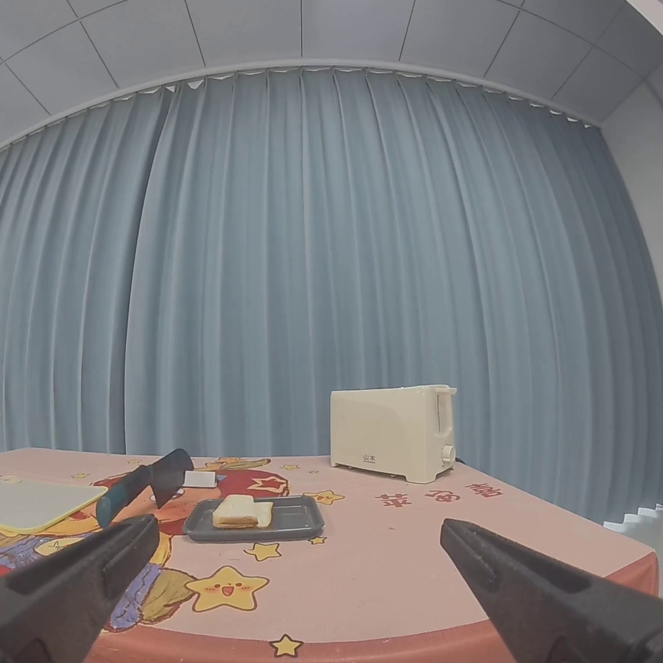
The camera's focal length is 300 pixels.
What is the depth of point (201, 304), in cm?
127.5
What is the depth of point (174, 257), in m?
1.24
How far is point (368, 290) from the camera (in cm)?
122.4
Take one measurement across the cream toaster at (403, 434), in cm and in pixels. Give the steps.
Actual size ≈ 23.3 cm
Edges: (330, 434), (452, 434)
Apparent size = 452 - 330 = 122 px
